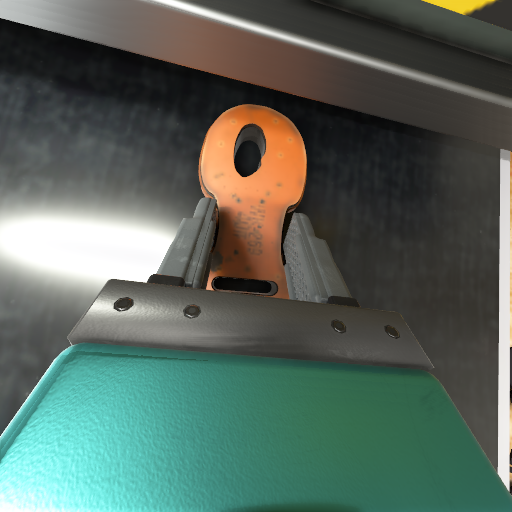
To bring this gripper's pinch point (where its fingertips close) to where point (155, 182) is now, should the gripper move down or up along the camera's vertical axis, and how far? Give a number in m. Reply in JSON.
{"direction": "up", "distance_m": 0.033}

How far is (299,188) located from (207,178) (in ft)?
0.218

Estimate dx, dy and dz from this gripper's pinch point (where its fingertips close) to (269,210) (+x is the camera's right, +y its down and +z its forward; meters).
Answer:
(0.012, -0.010, 0.005)

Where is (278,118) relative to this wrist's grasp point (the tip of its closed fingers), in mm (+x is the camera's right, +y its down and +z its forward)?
(19, -81, 13)

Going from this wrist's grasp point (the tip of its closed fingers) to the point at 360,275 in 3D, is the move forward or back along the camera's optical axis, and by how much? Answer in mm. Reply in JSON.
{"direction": "forward", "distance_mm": 30}

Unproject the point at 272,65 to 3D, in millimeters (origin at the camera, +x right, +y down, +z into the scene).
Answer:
(7, -81, 93)

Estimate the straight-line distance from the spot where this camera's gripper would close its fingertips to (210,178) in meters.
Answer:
0.043

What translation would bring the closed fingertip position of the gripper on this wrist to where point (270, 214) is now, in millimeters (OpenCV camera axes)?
(13, -7, 5)

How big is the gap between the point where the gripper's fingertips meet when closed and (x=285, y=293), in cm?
5.3

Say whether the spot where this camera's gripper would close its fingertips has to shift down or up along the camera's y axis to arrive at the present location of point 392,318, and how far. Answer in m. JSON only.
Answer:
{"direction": "down", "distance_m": 0.043}

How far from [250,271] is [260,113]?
11.7 cm

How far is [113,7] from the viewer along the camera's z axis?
0.081m

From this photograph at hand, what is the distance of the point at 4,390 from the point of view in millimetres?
139

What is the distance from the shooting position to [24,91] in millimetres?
160

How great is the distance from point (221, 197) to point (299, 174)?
0.060 meters

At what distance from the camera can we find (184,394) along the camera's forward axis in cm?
4.4

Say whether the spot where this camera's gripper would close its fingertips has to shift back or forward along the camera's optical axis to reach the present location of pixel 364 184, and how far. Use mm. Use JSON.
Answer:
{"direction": "forward", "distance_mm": 39}

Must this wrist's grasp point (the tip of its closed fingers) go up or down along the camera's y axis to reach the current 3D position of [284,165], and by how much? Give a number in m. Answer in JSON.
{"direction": "up", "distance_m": 0.044}

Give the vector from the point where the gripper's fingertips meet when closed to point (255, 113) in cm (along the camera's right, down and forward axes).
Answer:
(0.2, -8.3, 1.1)

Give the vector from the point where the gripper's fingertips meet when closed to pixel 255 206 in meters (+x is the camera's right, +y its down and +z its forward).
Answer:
(0.002, -0.013, 0.004)
